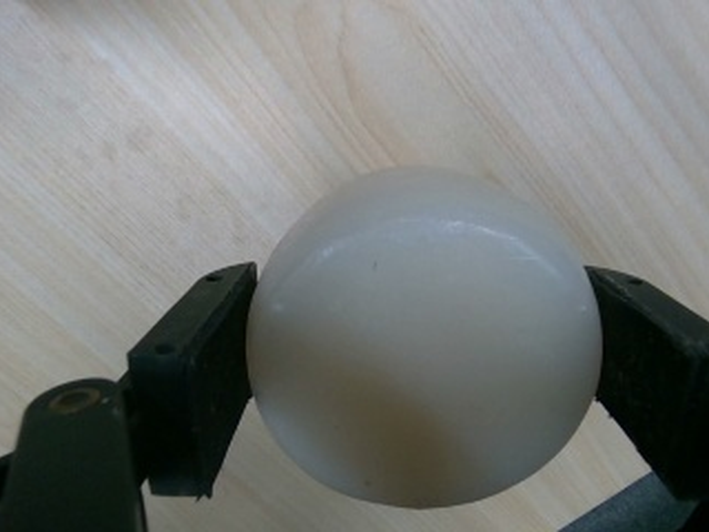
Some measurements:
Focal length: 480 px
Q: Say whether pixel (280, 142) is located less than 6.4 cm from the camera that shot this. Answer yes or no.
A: no
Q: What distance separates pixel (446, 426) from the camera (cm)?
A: 7.8 cm
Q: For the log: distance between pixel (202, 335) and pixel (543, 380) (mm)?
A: 54 mm
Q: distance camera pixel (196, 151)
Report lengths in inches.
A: 6.2 in
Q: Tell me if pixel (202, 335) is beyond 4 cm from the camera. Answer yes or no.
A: yes
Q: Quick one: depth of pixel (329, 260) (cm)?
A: 7.3 cm
